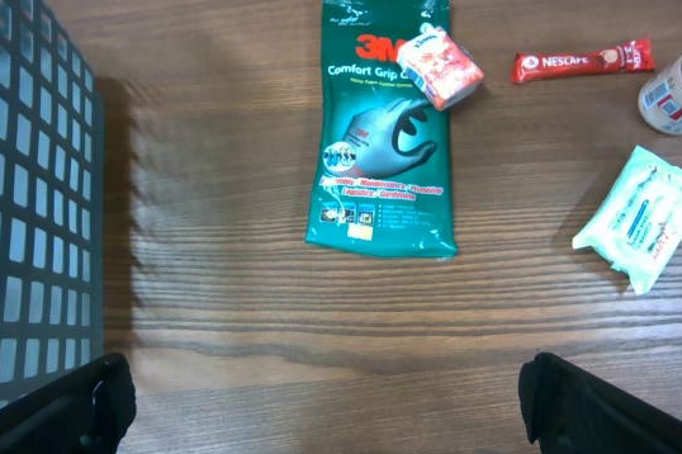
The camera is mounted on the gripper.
1. State the up/down offset of the grey basket located at (15, 107) from the gripper's pointing line in the gripper's frame.
2.7 cm up
2. How far in front of the tool tip does the grey basket located at (15, 107) sit along the tool axis, ignoring sideways offset?
20.1 cm
3. what's the side-to-side gap from the fingers to the grey basket located at (15, 107)
20.6 cm to the left
